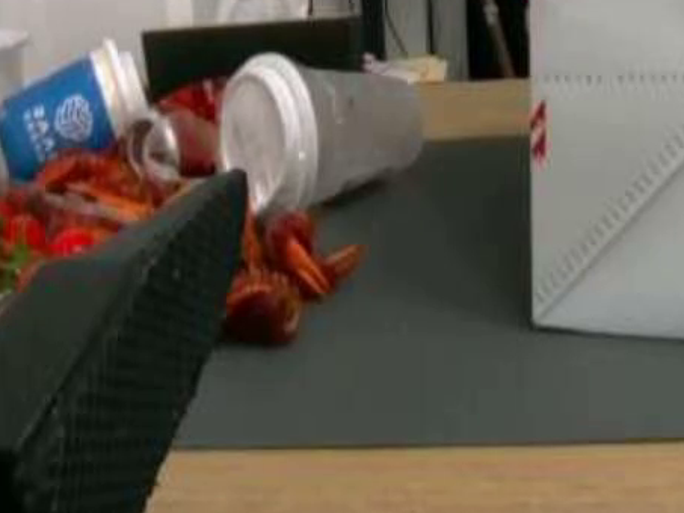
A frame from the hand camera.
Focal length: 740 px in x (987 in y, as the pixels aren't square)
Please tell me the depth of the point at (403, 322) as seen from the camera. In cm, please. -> 37.6
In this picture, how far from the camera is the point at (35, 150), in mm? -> 626
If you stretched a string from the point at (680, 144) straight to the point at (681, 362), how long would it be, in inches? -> 2.8
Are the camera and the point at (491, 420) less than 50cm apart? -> yes
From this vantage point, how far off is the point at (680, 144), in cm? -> 29.9
